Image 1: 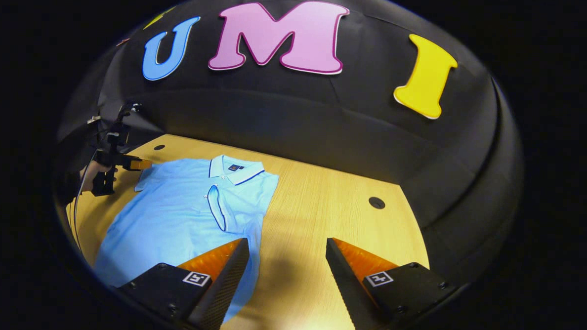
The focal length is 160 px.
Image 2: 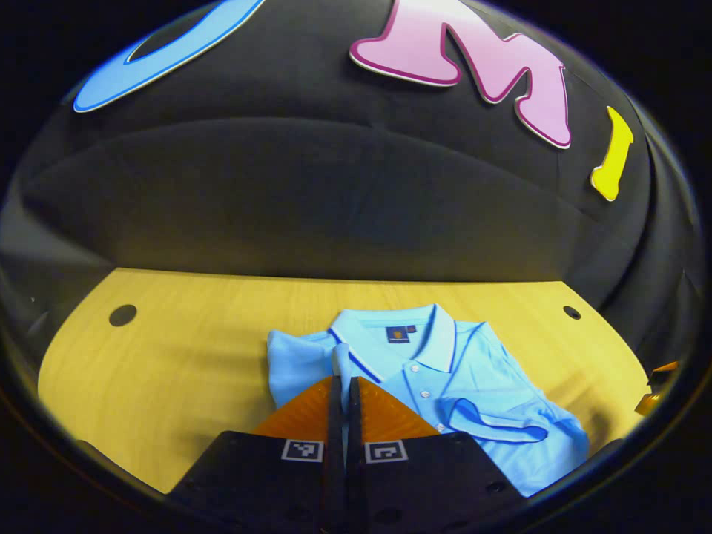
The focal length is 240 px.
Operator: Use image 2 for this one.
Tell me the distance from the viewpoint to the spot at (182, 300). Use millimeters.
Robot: 290
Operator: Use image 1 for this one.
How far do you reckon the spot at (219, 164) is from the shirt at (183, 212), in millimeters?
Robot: 222
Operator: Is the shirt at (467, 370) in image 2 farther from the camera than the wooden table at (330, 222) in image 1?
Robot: No.
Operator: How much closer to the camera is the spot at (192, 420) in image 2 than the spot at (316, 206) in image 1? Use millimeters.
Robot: 219
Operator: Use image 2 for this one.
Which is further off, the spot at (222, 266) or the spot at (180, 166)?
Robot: spot at (222, 266)
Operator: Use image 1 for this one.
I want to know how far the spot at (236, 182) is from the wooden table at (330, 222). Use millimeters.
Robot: 264
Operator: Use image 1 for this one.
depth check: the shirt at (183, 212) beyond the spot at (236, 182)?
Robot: No.
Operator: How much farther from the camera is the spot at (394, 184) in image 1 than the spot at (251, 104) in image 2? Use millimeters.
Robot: 341
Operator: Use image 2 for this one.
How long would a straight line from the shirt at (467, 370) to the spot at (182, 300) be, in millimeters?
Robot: 410
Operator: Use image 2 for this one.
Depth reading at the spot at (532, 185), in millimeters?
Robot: 256
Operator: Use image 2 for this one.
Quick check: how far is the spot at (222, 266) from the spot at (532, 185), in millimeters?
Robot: 476
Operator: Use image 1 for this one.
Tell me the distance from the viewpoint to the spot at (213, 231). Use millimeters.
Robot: 248
